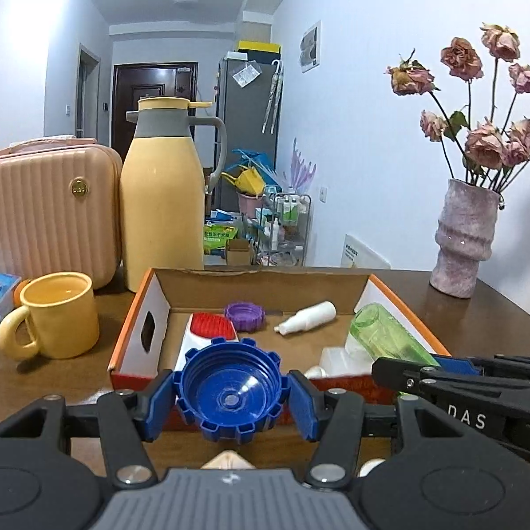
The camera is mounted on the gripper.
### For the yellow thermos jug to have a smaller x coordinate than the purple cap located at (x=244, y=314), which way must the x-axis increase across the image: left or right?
Right

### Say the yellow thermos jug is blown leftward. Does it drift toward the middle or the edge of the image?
The edge

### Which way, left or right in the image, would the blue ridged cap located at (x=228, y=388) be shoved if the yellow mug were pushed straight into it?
Right

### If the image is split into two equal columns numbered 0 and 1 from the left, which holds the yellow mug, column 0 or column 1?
Column 0

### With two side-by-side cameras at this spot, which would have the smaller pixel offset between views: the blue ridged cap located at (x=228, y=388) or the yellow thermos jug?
The yellow thermos jug

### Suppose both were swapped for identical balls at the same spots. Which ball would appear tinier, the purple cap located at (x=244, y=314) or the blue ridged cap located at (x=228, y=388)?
The purple cap

